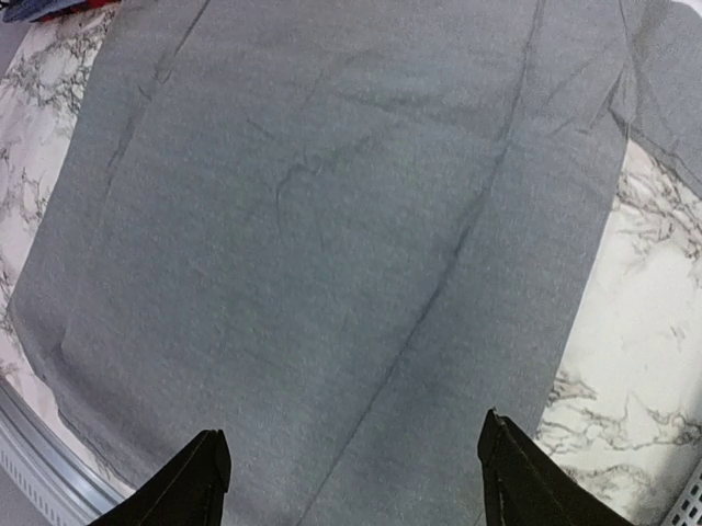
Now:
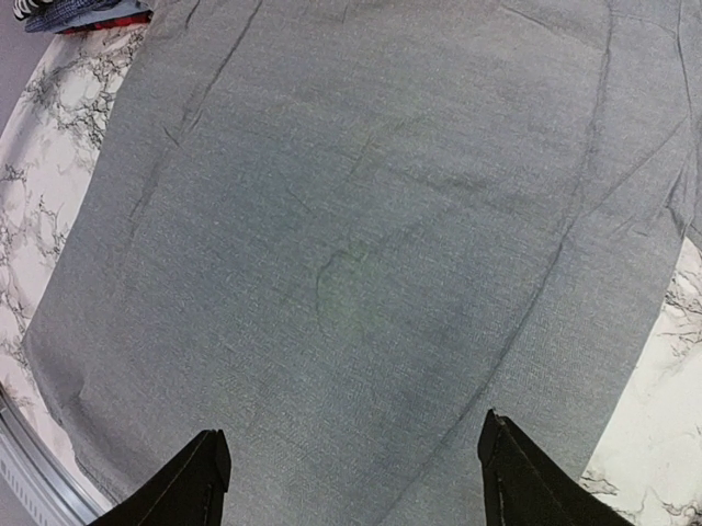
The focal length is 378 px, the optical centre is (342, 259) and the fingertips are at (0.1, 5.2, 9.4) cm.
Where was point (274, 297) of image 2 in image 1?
[238, 216]
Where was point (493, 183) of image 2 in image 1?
[435, 99]
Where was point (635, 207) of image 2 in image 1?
[575, 110]
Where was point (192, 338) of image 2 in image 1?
[165, 268]
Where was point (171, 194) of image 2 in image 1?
[145, 142]
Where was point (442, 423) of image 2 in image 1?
[405, 323]
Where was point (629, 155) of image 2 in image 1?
[565, 67]
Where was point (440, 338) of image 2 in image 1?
[395, 238]
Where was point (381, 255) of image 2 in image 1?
[334, 167]
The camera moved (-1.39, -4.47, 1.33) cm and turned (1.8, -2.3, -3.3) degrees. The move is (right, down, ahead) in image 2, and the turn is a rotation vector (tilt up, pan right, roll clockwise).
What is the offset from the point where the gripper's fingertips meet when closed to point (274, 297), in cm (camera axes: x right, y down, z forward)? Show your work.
Match in image 1: (238, 216)
Lens distortion: small
Without the rotation = (238, 216) rotated by (-1.8, 2.3, 3.3) degrees = (257, 223)
Shift in y = 223 - 297 = -74 px
Pixels from centre = 223 - 259 = -36 px
Depth = (focal length × move down - pixels from centre × move ahead) / shift = (378 × (-4.47) - (-36) × 1.33) / (-74) = (-1689.66 - (-47.88)) / (-74) = -1641.78 / (-74) = 22.2 cm
Right of the camera = (x - centre x) × depth / focal length = (274 - 342) × 22.2 / 378 = -4.0 cm
Down from the camera = (y - centre y) × depth / focal length = (297 - 259) × 22.2 / 378 = 2.2 cm
Offset = (right, down, depth) - fingertips = (-4.0, 2.2, 22.2) - (0.1, 5.2, 9.4) = (-4.1, -3.0, 12.8) cm
Between the fingers? no
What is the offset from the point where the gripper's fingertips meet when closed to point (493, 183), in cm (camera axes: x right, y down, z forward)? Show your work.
Match in image 1: (435, 99)
Lens distortion: too large to triangulate
Depth by eye ≈ 19.8 cm
Right of the camera ≈ 8.5 cm
Down from the camera ≈ -4.3 cm
Offset = (right, down, depth) - fingertips = (8.5, -4.3, 19.8) - (0.1, 5.2, 9.4) = (8.4, -9.5, 10.4) cm
Between the fingers? no
